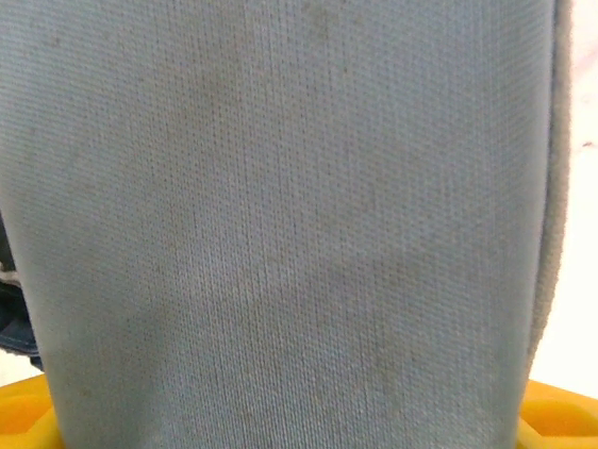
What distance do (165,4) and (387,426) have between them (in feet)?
0.21

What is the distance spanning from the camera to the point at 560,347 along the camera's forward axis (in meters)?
0.19

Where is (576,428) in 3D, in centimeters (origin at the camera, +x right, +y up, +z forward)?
(4.5, -3.3, 6.9)

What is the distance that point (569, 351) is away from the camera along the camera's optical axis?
188mm

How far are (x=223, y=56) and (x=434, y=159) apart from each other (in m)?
0.03

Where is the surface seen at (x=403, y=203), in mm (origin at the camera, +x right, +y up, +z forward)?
(13, 3, 54)

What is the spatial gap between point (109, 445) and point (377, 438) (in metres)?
0.04

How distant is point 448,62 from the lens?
50mm

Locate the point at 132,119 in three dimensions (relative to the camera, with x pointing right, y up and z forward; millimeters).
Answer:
(-21, 13, 53)

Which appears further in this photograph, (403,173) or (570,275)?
(570,275)

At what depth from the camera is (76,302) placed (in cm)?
6.0

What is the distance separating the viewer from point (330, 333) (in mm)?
58

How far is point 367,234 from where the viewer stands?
0.180 feet

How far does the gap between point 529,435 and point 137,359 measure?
56mm

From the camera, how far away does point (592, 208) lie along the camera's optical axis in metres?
0.18

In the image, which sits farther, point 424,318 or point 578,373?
point 578,373

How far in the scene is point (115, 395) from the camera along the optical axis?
61 mm

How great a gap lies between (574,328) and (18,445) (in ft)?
0.68

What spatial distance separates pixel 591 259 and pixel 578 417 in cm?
13.6

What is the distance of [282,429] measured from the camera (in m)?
0.06

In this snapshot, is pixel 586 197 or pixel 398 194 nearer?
pixel 398 194
